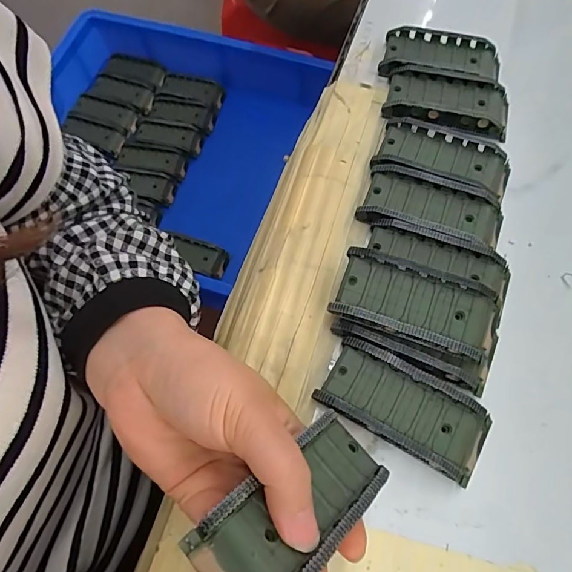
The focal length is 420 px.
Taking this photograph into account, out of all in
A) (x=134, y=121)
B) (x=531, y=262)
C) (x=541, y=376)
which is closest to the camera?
(x=541, y=376)

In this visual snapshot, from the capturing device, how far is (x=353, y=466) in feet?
0.657

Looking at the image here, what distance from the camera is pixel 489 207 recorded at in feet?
0.963

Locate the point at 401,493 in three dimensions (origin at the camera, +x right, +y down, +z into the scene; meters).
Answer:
(0.066, 0.117, 0.230)

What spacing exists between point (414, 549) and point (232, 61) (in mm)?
656

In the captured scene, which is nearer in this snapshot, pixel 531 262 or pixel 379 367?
pixel 379 367

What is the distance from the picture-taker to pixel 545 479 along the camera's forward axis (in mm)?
233

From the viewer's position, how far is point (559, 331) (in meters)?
0.270

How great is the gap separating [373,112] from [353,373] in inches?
8.61

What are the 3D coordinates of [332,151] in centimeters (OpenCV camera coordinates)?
(3.6, -10.1, 32.7)

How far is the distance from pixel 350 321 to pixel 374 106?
19.5 centimetres

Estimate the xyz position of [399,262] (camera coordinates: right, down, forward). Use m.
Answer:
(0.069, -0.013, 0.254)

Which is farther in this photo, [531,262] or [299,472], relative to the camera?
[531,262]

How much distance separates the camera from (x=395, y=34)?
0.370 meters

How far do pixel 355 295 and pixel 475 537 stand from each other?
149 millimetres

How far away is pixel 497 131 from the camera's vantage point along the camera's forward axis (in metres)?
0.328

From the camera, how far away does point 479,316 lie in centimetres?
24.7

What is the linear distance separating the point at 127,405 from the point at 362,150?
0.813 feet

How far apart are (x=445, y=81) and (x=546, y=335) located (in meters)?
0.214

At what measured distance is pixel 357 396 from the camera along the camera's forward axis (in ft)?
0.795

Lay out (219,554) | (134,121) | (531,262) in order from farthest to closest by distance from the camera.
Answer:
(134,121), (531,262), (219,554)

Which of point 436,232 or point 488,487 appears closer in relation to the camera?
point 488,487

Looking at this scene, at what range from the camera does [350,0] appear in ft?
2.416
